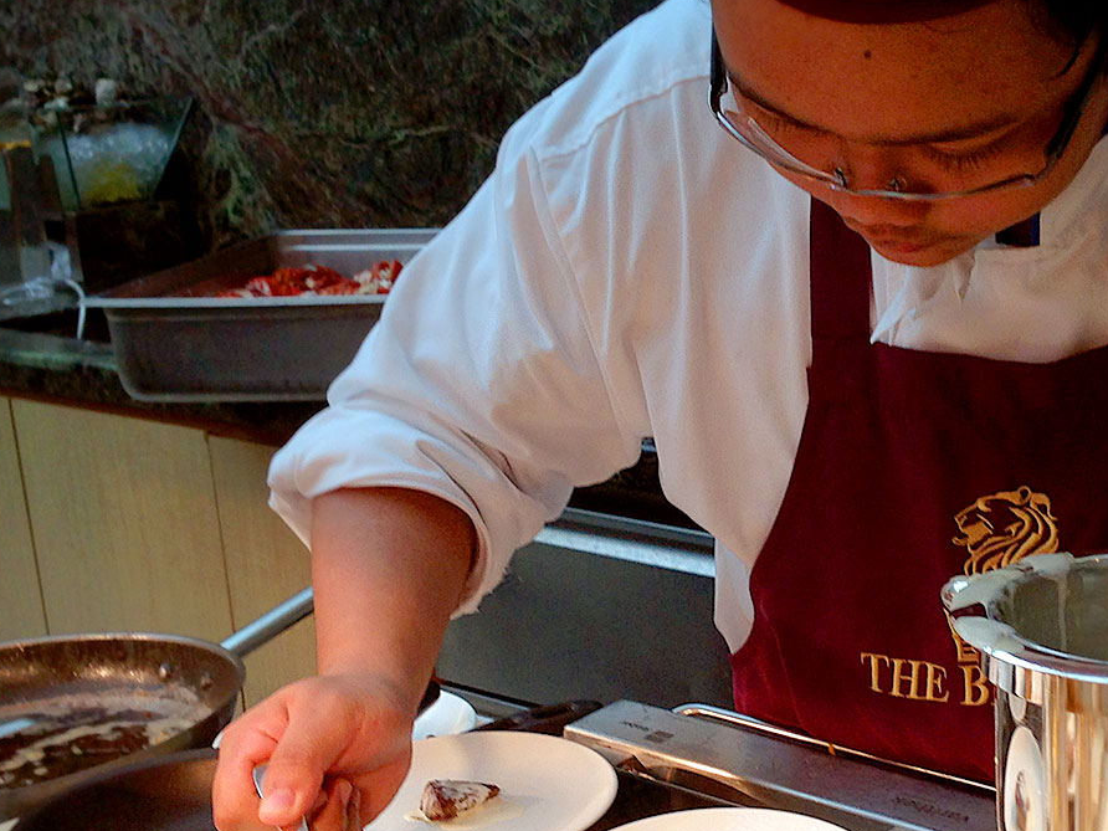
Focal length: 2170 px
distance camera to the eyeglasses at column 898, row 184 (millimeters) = 867
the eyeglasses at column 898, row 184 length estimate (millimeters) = 146
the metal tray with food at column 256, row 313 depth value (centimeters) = 186
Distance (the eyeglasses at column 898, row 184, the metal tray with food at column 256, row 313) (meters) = 1.12
